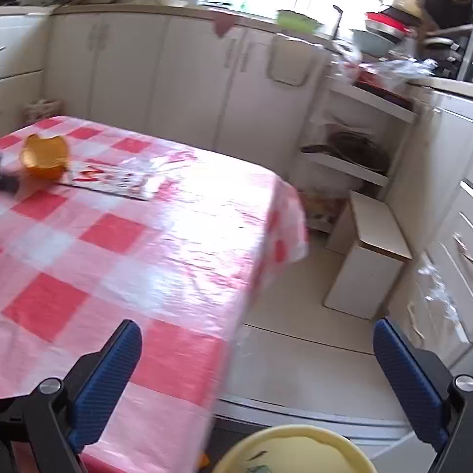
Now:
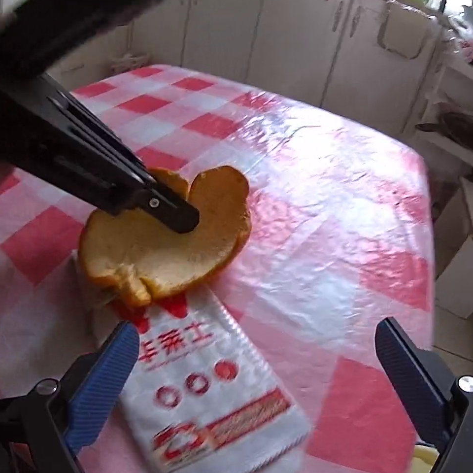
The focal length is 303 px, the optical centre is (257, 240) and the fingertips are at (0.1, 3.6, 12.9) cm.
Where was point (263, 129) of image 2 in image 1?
[132, 169]
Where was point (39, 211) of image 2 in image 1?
out of view
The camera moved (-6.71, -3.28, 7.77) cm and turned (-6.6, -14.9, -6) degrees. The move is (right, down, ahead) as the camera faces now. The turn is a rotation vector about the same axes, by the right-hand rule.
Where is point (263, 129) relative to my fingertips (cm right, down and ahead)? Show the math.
Same point in image 1: (132, 169)
Lens distortion: too large to triangulate
Depth ≈ 33.3 cm
Right of the camera ≈ 0.7 cm
Down from the camera ≈ -12.8 cm
Offset = (right, down, depth) - fingertips = (0.7, -12.8, 33.3) - (0.1, 3.6, 12.9) = (0.6, -16.4, 20.4) cm
Is that point where the fingertips would close? no
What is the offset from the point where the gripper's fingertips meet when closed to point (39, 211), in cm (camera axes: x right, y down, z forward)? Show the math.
Same point in image 1: out of view, so can't triangulate
Depth ≈ 18.1 cm
Right of the camera ≈ -16.2 cm
Down from the camera ≈ -2.1 cm
Offset = (right, down, depth) - fingertips = (-16.2, -2.1, 18.1) - (0.1, 3.6, 12.9) = (-16.3, -5.7, 5.2) cm
Is that point where the fingertips would close? no
